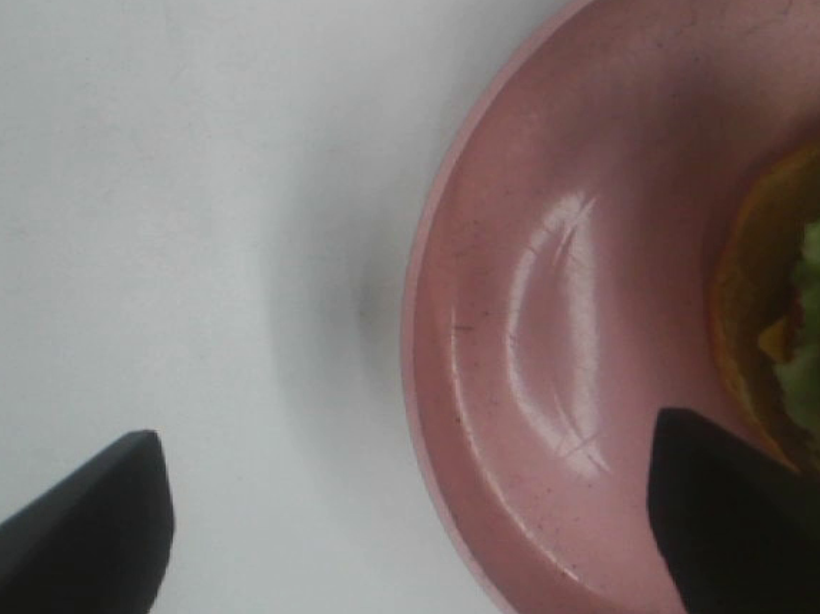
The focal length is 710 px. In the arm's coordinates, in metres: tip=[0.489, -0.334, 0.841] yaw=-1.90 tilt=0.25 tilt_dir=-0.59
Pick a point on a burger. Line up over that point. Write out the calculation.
Burger: pixel (780, 297)
Where the gripper would land: (370, 357)
Error right in the image ~ 0.107 m
Error up in the image ~ 0.021 m
Image right, in the arm's axes = (cos(yaw), sin(yaw)) = (cos(-1.90), sin(-1.90)) = (-0.323, -0.946)
Image up, in the arm's axes = (-sin(yaw), cos(yaw)) = (0.946, -0.323)
Move = error right * image right + error up * image up = 0.107 * (-0.323, -0.946) + 0.021 * (0.946, -0.323) = (-0.015, -0.108) m
Target = tip + move = (0.489, -0.334) + (-0.015, -0.108) = (0.474, -0.442) m
Length of the move = sqrt((-0.015)**2 + (-0.108)**2) = 0.109 m
Already lined up (within 0.02 m)? 0.109 >= 0.02, so no
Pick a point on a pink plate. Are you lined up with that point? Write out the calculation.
Pink plate: pixel (596, 176)
Where the gripper would land: (370, 357)
Error right in the image ~ 0.063 m
Error up in the image ~ 0.052 m
Image right, in the arm's axes = (cos(yaw), sin(yaw)) = (cos(-1.90), sin(-1.90)) = (-0.323, -0.946)
Image up, in the arm's axes = (-sin(yaw), cos(yaw)) = (0.946, -0.323)
Move = error right * image right + error up * image up = 0.063 * (-0.323, -0.946) + 0.052 * (0.946, -0.323) = (0.029, -0.076) m
Target = tip + move = (0.489, -0.334) + (0.029, -0.076) = (0.518, -0.410) m
Length of the move = sqrt(0.029**2 + (-0.076)**2) = 0.081 m
Lined up (within 0.02 m)? 0.081 >= 0.02, so no
